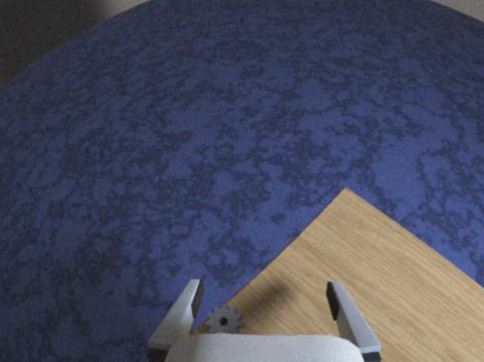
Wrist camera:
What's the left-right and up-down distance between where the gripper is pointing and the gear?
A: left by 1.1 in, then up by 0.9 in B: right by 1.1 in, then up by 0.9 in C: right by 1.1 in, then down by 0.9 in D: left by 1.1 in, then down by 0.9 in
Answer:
D
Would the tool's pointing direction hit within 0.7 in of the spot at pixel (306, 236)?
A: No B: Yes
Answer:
A
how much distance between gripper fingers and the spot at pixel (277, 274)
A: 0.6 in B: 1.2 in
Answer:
B
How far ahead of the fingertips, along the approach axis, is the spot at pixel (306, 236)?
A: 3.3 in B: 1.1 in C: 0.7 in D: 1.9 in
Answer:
D
